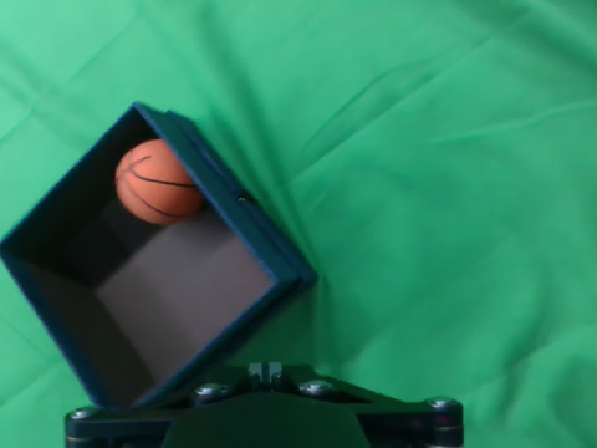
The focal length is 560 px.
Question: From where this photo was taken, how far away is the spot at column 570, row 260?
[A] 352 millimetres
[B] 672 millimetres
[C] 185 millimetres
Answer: A

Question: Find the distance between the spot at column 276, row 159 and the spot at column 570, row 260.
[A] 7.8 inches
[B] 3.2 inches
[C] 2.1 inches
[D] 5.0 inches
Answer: A

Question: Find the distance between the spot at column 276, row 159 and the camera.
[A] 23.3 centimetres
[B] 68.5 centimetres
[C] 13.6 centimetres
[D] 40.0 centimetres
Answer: D

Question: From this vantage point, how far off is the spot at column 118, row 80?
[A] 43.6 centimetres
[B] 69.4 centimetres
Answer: A

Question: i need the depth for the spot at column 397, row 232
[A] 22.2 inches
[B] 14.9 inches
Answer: B

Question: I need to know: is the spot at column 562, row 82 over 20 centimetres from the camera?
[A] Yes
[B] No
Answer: A

